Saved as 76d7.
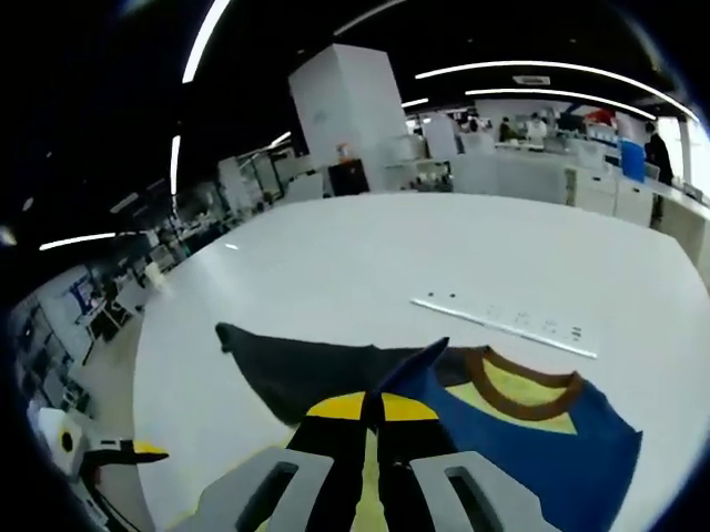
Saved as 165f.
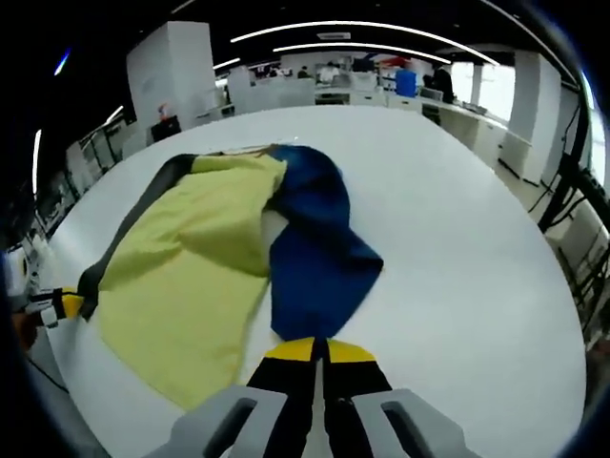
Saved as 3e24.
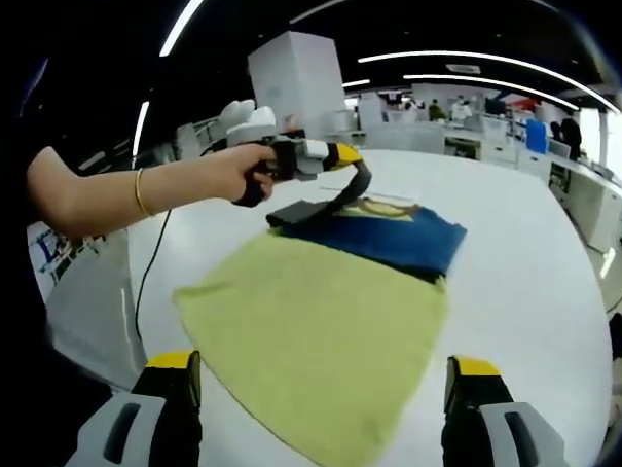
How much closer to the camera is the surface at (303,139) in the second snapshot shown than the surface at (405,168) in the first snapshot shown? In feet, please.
7.6
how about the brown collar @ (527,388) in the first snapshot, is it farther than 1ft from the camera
Nope
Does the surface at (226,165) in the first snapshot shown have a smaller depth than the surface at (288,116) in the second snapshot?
Nope
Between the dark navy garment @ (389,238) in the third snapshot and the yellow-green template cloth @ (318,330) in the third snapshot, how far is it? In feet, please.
0.6
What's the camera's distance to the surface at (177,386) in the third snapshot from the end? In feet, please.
1.0
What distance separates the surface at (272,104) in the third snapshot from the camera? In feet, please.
9.6
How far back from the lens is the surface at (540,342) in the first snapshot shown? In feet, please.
0.7
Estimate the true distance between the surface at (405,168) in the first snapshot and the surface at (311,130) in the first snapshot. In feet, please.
4.7
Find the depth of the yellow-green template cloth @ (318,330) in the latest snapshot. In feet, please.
0.7
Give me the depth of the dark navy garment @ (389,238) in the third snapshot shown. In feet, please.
1.1
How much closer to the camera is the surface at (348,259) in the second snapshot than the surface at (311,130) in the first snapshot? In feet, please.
8.5
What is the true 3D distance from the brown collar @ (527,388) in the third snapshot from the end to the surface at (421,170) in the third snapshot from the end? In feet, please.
10.1
